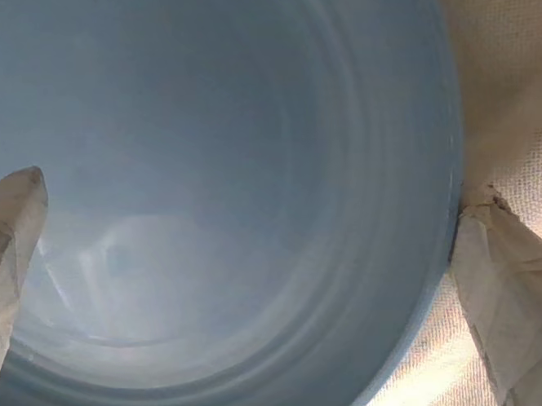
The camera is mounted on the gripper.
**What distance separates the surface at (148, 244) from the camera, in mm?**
144 mm.

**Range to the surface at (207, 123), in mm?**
137 mm.

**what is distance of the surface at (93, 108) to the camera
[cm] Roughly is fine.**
14 cm.

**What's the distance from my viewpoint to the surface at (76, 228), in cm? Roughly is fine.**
15 cm.

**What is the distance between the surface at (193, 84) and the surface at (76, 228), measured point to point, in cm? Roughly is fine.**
5 cm.

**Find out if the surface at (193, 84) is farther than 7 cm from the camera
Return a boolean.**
True

